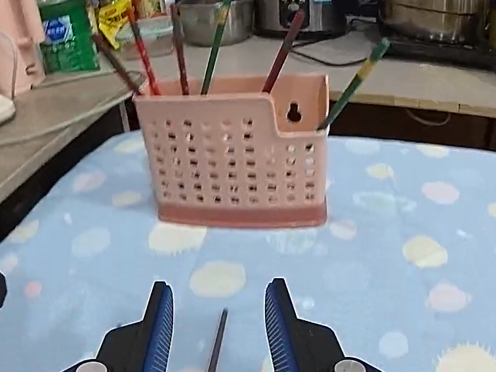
1. After a vertical flip of this frame, where would the blue dotted cloth at (447, 269) appear: left or right?
right
2. If the blue dotted cloth at (447, 269) swapped spots with whatever lies at the centre of the frame, would the blue dotted cloth at (447, 269) head right or left?
left
